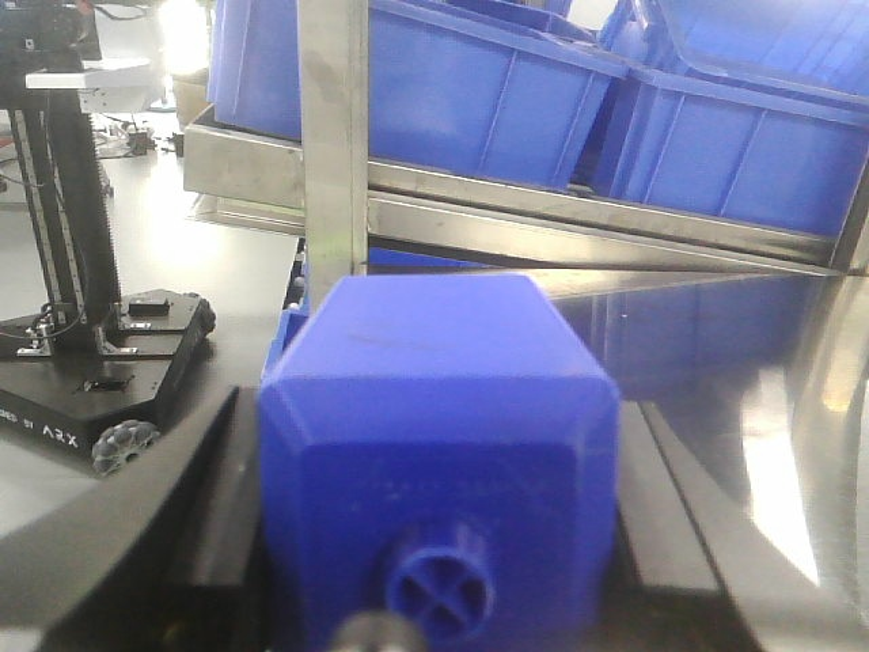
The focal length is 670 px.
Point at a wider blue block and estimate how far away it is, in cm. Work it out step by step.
Location: (435, 408)
Opposite edges: (261, 462), (617, 462)
Size in the image = 617 - 261 = 356 px
Actual size ≈ 4.1 cm
Depth = focal length * actual size / size in the image = 670 * 4.1 / 356 = 7.7 cm
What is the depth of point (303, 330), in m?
0.095
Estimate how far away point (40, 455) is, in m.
1.444
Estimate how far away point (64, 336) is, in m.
1.560
